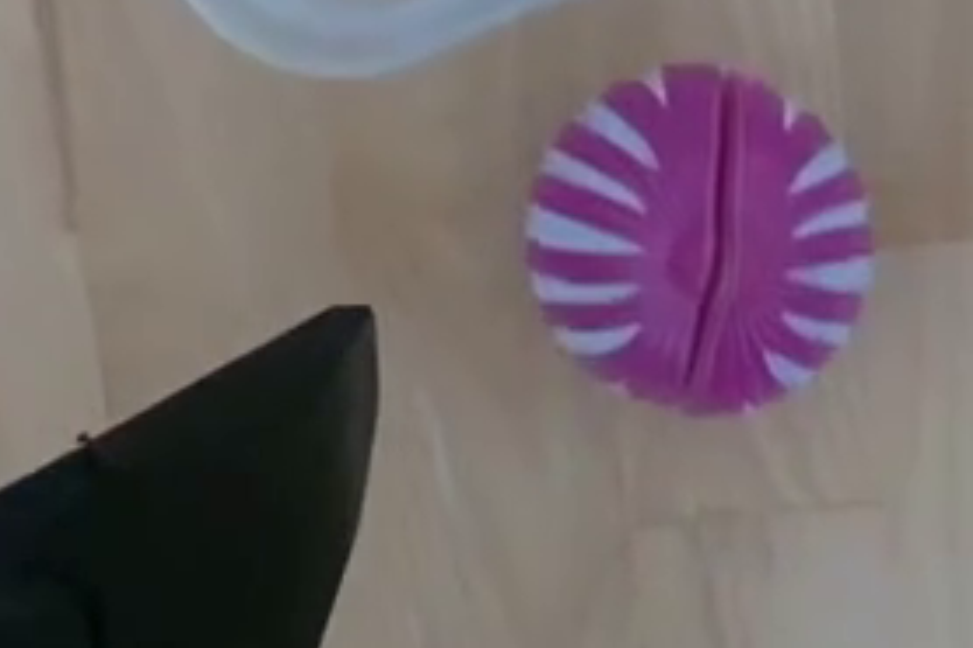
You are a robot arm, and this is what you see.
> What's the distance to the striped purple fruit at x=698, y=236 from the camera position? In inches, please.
The camera is 6.4 inches from the striped purple fruit at x=698, y=236.
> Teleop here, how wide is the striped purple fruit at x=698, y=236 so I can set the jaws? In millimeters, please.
Maybe 53 millimeters.
